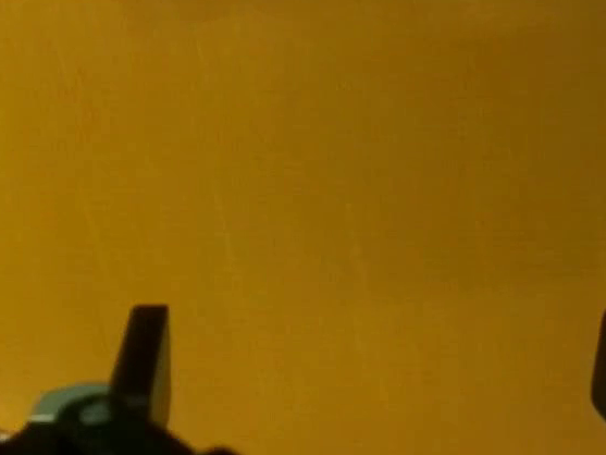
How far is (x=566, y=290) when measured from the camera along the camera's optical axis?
717 millimetres

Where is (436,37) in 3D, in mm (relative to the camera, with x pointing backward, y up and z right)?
(-636, 149, 103)

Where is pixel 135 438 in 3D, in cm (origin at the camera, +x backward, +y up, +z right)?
(-10.8, -2.9, -2.3)

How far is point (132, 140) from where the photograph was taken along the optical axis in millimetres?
630

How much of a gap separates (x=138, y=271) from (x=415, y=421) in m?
0.288

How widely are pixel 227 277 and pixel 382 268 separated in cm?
13.2

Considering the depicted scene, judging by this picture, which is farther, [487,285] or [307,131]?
[487,285]

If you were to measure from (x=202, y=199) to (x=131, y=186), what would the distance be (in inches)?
2.35

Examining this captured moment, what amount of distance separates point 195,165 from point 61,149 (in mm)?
108

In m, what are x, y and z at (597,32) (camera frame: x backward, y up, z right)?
(-0.652, 0.154, 0.231)

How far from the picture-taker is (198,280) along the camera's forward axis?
0.673 m

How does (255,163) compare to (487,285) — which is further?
(487,285)

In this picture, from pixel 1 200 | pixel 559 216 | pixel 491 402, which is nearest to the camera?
pixel 1 200

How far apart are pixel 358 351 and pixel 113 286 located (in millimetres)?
222

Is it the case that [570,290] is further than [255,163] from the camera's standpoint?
Yes

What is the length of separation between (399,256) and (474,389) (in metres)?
0.149

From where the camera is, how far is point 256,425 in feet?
2.362

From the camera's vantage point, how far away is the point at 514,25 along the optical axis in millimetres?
641

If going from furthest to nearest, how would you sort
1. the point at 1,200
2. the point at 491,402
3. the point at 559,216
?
the point at 491,402
the point at 559,216
the point at 1,200

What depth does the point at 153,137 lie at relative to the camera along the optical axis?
63.2cm

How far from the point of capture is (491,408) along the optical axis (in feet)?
2.444

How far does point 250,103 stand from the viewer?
2.078ft

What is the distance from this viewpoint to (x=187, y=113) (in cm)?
62.9
